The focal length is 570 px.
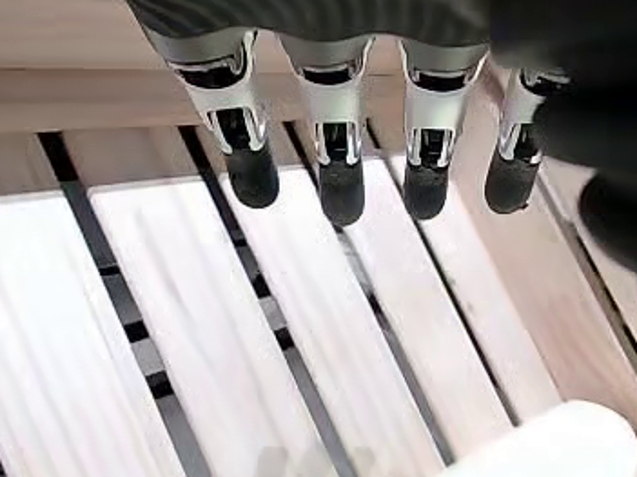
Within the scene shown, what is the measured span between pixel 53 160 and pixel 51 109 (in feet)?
0.09

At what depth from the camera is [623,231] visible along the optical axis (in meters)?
0.06

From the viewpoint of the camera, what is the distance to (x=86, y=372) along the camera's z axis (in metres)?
0.28

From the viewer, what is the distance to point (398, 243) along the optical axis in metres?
0.45

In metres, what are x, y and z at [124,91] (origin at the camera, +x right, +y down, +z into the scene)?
(-0.109, -0.081, 0.361)

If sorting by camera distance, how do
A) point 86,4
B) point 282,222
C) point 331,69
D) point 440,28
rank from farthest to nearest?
point 282,222 → point 86,4 → point 331,69 → point 440,28

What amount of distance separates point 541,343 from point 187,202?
292 millimetres

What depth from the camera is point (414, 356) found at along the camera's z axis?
39.7 centimetres

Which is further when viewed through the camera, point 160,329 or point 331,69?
point 160,329

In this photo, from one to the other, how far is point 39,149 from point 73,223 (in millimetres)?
45

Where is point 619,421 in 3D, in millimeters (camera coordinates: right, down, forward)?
(204, 123, 352)

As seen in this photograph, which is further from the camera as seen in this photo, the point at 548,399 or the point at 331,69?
the point at 548,399

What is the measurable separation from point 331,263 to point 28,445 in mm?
211

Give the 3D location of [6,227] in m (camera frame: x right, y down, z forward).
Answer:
(-0.151, -0.003, 0.305)

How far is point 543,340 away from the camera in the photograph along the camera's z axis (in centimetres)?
44.3

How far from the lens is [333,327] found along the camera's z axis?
0.37 metres

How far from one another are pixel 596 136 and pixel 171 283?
0.982 ft

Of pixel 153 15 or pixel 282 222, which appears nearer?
pixel 153 15

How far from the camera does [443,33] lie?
0.273 feet

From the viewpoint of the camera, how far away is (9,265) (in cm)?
29.7

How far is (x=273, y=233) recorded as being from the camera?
38.9 cm

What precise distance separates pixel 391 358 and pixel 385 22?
32.5 centimetres

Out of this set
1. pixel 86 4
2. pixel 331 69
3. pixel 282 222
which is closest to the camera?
pixel 331 69
